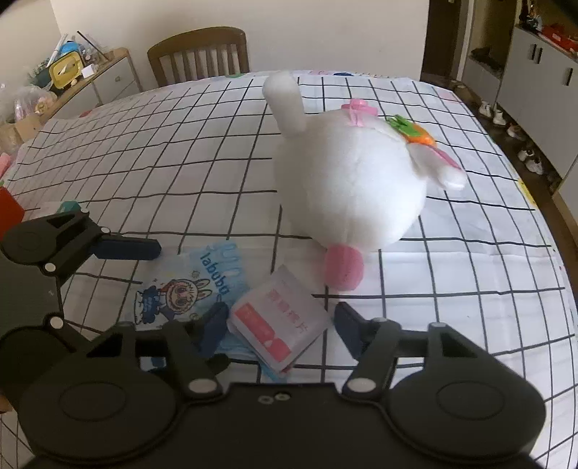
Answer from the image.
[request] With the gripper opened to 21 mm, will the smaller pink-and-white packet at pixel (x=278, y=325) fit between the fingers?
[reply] no
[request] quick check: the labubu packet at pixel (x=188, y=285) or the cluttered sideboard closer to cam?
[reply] labubu packet
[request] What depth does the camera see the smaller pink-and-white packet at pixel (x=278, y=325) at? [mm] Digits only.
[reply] 150
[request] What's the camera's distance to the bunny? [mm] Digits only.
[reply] 136
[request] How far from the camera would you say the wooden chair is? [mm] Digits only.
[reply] 821
